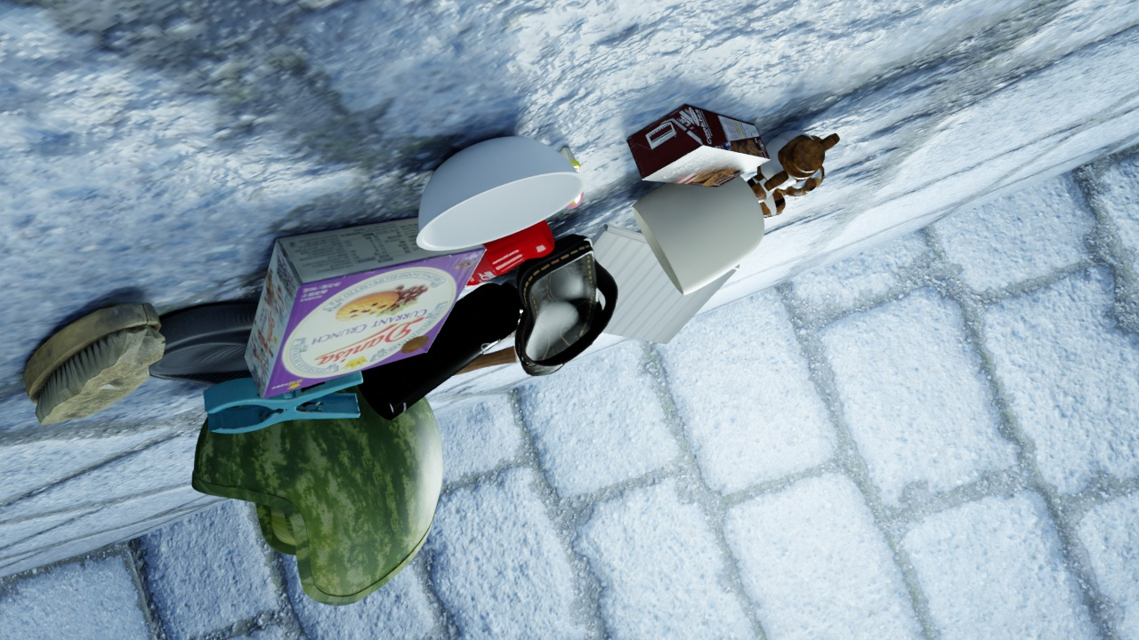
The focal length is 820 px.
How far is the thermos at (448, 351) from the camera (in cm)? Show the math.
Edge pixels: (367, 401), (517, 291)
Actual span across the view ~ 19.3 cm
Span in the image = sqrt((517 - 367)**2 + (401 - 291)**2) = 186 px
Depth = focal length * actual span / span in the image = 820 * 19.3 / 186 = 85.1 cm
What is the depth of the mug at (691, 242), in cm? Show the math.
Edge pixels: (653, 253), (753, 192)
Actual span across the view ~ 10.8 cm
Span in the image = sqrt((753 - 653)**2 + (253 - 192)**2) = 117 px
Depth = focal length * actual span / span in the image = 820 * 10.8 / 117 = 75.7 cm
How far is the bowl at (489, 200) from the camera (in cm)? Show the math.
Edge pixels: (416, 240), (581, 179)
Actual span across the view ~ 10.8 cm
Span in the image = sqrt((581 - 416)**2 + (240 - 179)**2) = 176 px
Depth = focal length * actual span / span in the image = 820 * 10.8 / 176 = 50.3 cm
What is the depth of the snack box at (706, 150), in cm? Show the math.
Edge pixels: (627, 140), (766, 151)
Actual span across the view ~ 10.8 cm
Span in the image = sqrt((766 - 627)**2 + (151 - 140)**2) = 139 px
Depth = focal length * actual span / span in the image = 820 * 10.8 / 139 = 63.7 cm
